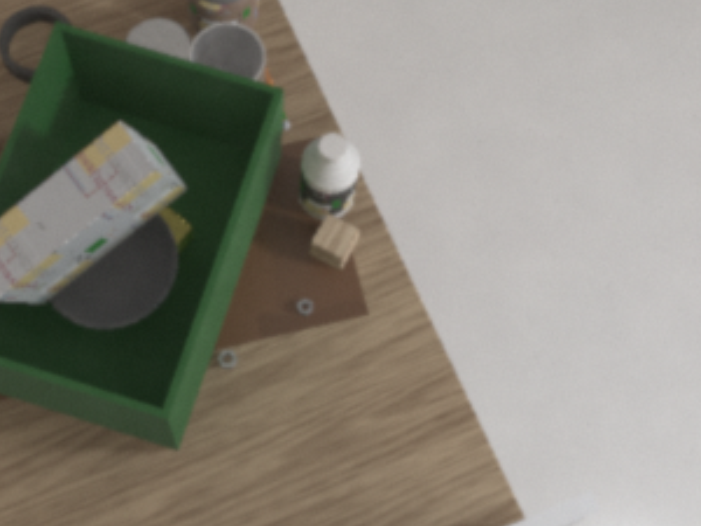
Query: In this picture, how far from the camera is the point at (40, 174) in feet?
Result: 4.7
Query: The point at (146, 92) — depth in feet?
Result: 4.7
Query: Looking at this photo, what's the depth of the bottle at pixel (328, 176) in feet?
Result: 4.6
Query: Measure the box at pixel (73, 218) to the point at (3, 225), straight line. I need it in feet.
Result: 0.2
